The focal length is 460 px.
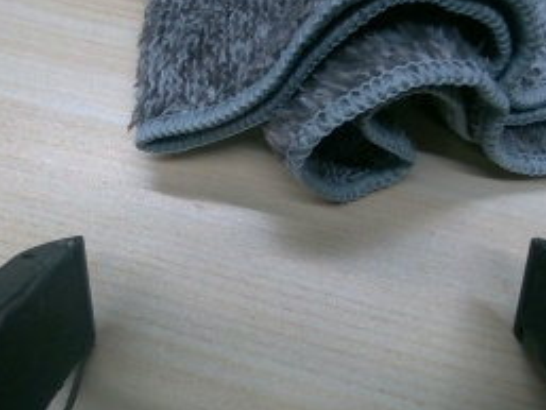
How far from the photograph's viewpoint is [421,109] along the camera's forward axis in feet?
0.42

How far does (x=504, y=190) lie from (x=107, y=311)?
100 millimetres

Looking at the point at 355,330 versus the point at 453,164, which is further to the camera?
the point at 453,164

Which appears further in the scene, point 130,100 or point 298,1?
point 130,100

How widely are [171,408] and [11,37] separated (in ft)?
0.40

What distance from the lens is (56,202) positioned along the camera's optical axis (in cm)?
11.4

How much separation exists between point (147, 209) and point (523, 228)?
0.298 ft

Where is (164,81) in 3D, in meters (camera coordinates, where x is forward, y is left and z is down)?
(0.113, 0.026, -0.030)

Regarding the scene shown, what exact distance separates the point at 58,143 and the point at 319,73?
0.07 m

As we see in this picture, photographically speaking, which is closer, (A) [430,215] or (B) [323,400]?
(B) [323,400]

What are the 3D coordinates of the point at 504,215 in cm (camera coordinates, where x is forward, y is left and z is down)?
(11.3, -5.6, 0.3)

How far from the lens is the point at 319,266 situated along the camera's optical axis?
4.17 inches

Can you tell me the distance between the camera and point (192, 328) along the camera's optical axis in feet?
0.32

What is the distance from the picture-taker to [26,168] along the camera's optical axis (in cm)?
11.9

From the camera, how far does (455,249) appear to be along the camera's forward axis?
0.11m

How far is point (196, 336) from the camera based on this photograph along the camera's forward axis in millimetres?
97

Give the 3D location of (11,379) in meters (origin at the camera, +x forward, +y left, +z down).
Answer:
(0.061, 0.036, 0.024)

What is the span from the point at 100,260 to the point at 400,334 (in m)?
0.07

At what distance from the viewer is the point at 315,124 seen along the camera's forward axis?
92 mm

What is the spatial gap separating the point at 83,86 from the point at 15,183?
35mm

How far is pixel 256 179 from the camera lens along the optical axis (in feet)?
0.39
